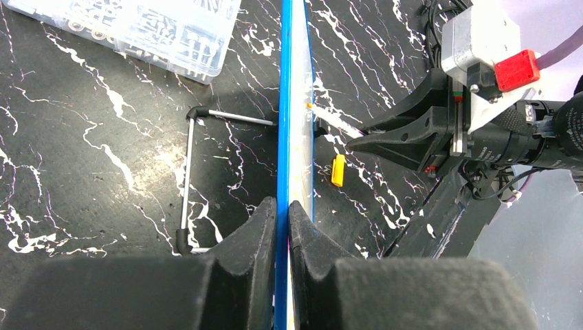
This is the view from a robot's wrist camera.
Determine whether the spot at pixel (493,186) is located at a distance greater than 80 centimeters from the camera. Nope.
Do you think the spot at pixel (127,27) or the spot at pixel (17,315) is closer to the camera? The nearer to the camera, of the spot at pixel (127,27) and the spot at pixel (17,315), is the spot at pixel (17,315).
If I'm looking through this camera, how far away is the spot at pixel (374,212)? The camera is separated from the spot at pixel (374,212) by 41.5 centimeters.
